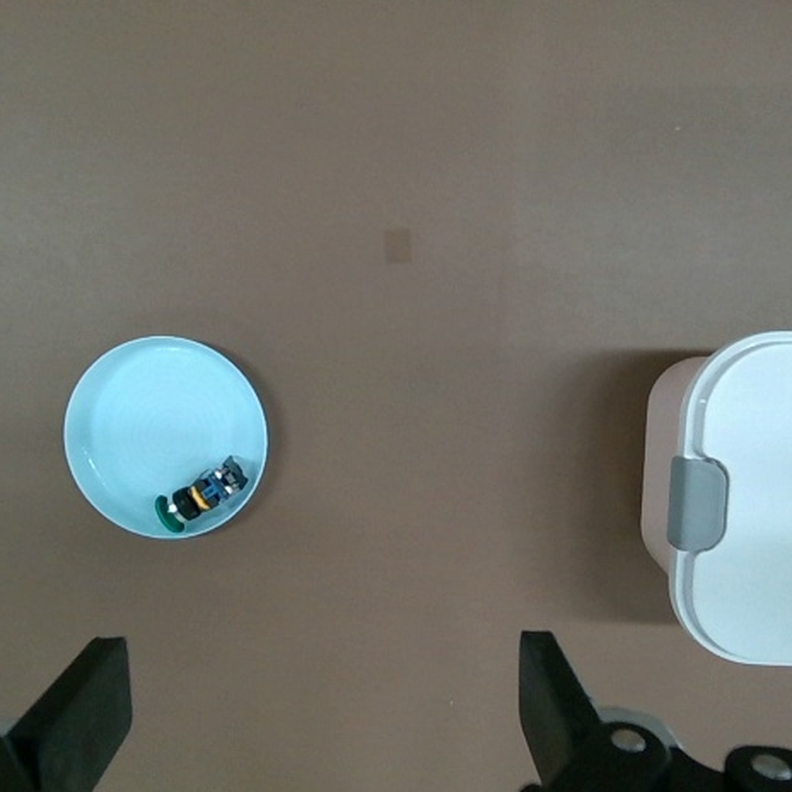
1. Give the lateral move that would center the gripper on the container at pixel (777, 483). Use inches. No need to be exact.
right by 11
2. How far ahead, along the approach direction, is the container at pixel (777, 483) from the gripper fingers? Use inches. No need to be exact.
11
